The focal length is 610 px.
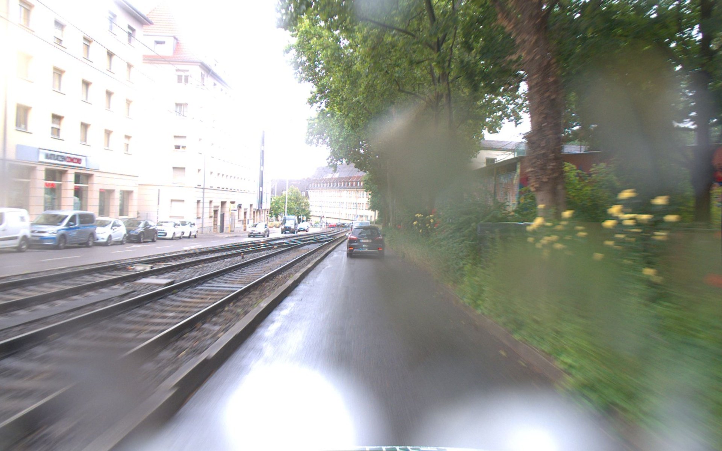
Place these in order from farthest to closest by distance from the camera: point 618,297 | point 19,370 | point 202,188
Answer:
point 202,188 > point 618,297 > point 19,370

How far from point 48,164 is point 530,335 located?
3660 cm

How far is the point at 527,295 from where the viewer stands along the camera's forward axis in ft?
28.1

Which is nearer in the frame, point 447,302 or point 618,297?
point 618,297

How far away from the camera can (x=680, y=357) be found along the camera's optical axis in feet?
17.1

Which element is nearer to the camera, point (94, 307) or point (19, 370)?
point (19, 370)

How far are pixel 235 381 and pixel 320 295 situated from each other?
751 centimetres

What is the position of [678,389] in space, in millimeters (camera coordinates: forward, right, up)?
(5098, 2617, -1343)

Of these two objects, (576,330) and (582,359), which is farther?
(576,330)

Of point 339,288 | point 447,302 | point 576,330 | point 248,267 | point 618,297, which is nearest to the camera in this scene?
point 576,330

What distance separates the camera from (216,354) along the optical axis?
7488 mm

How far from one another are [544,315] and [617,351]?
121 cm

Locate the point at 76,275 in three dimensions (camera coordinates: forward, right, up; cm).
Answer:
(1545, -740, -130)

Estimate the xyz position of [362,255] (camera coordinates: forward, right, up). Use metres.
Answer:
(29.74, -0.22, -1.59)

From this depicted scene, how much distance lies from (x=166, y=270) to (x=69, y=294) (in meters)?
4.41

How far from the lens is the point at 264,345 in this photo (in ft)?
28.2

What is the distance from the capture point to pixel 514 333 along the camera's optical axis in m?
8.05

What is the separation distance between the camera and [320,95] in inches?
1781

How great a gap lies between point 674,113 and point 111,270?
59.4 ft

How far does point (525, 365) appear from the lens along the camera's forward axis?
723cm

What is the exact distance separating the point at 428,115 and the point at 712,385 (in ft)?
96.4

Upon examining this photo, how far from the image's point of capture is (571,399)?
214 inches

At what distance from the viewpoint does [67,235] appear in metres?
29.3
